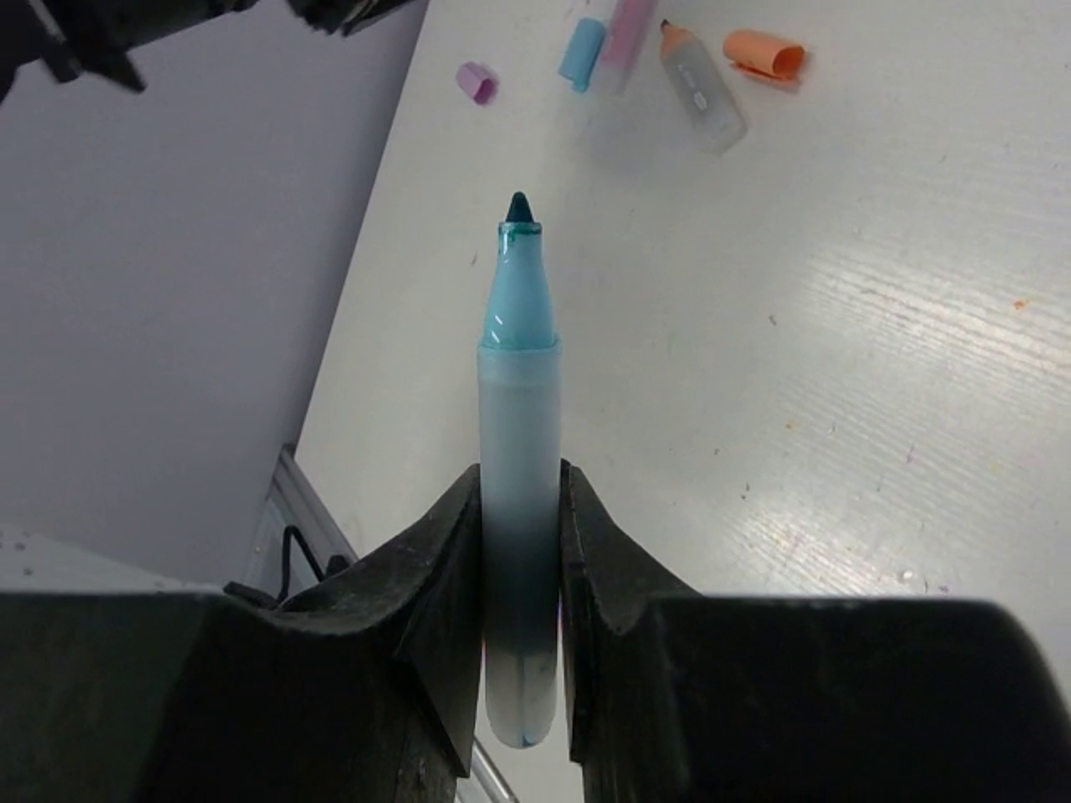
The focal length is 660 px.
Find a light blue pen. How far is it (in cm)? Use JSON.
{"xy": [519, 355], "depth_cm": 11.1}
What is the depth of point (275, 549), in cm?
77.7
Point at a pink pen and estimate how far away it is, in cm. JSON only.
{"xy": [630, 24], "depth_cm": 42.5}
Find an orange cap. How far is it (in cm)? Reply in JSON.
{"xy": [772, 59], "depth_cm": 33.3}
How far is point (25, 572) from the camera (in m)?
0.368
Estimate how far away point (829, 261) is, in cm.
32.2
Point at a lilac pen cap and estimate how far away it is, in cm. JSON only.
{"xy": [477, 82], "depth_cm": 53.5}
